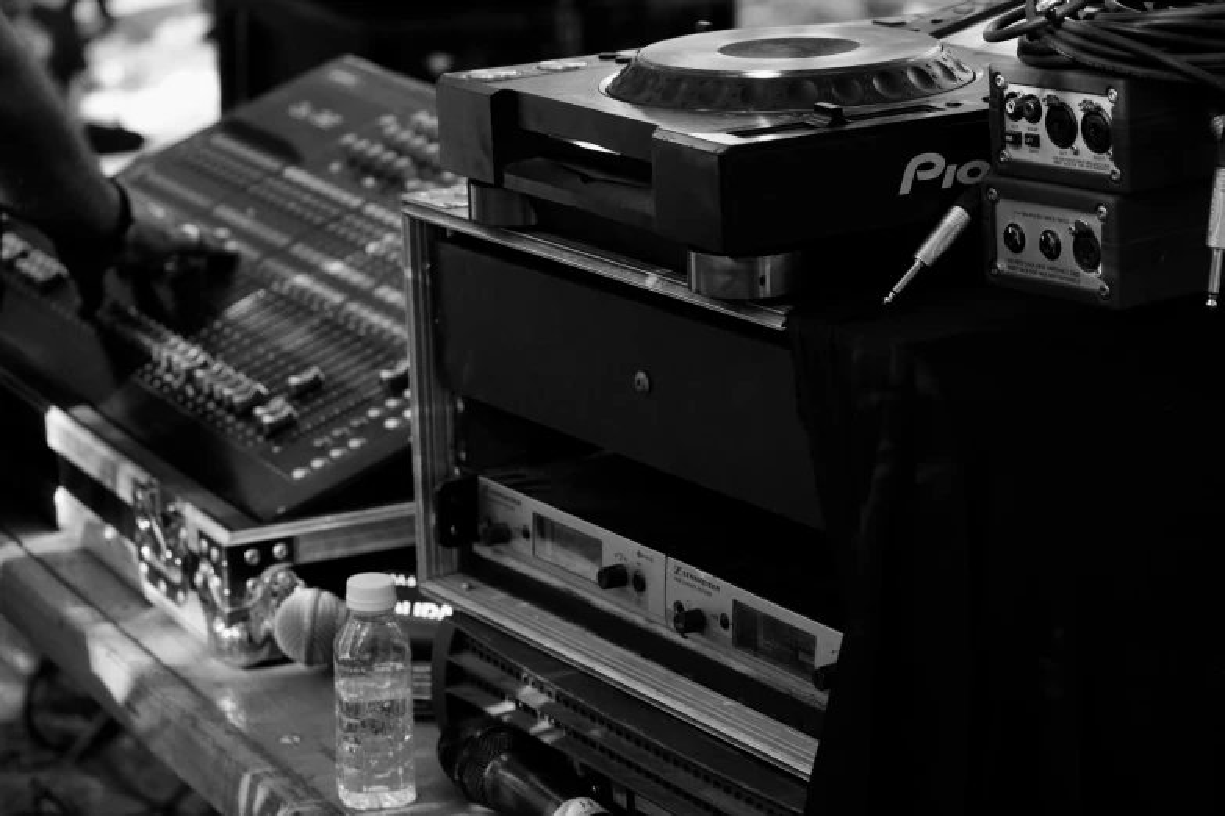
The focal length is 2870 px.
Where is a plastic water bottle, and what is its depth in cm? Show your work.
Pixel: (373, 701)
Edge pixels: (370, 572), (376, 807)
Size in the image = sqrt((376 - 370)^2 + (807 - 572)^2) = 235 px
Physical size: about 15.6 cm
Distance = focal length * physical size / size in the image = 2870 * 15.6 / 235 = 190.5 cm
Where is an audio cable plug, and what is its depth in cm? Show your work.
Pixel: (941, 238)
Edge pixels: (886, 305), (980, 191)
Size in the image = sqrt((980 - 886)^2 + (305 - 191)^2) = 148 px
Physical size: about 8.3 cm
Distance = focal length * physical size / size in the image = 2870 * 8.3 / 148 = 161.0 cm
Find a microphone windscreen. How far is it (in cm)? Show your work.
Pixel: (476, 752)
Edge pixels: (448, 776), (509, 726)
Size in the image = sqrt((509 - 448)^2 + (776 - 726)^2) = 79 px
Physical size: about 5.2 cm
Distance = focal length * physical size / size in the image = 2870 * 5.2 / 79 = 188.9 cm
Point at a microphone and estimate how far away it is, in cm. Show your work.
Pixel: (510, 771)
Edge pixels: (438, 738), (607, 815)
Size in the image = sqrt((607 - 438)^2 + (815 - 738)^2) = 186 px
Physical size: about 12.0 cm
Distance = focal length * physical size / size in the image = 2870 * 12.0 / 186 = 185.2 cm
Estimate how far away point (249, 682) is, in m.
2.09
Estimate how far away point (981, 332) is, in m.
1.59
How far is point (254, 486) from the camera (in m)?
2.15
